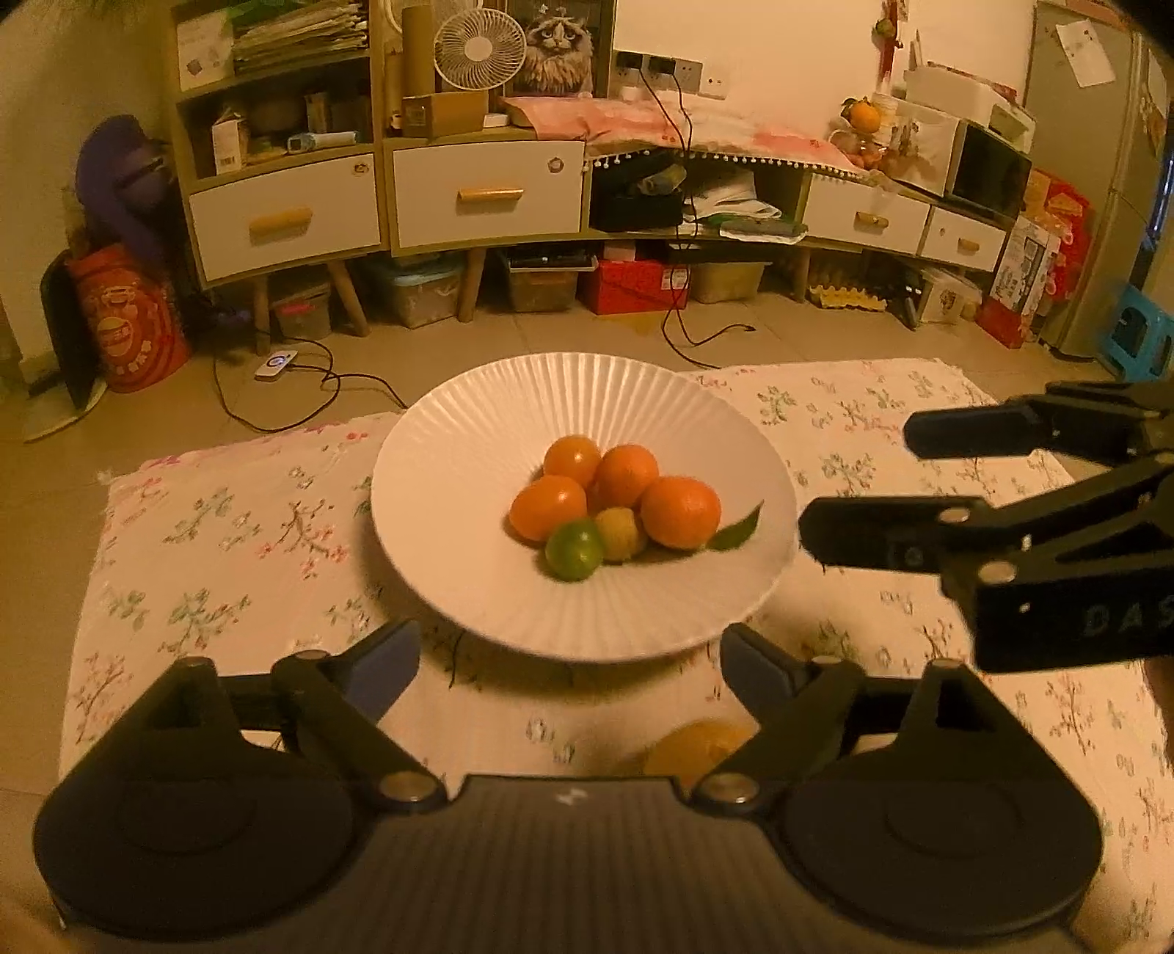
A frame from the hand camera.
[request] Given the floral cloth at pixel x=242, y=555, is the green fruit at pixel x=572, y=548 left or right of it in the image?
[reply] Right.
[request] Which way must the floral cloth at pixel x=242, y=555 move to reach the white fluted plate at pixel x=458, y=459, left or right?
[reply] Right.
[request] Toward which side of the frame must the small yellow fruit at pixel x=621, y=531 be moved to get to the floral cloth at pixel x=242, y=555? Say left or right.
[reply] Left.
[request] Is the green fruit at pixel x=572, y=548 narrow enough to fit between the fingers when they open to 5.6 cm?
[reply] Yep.
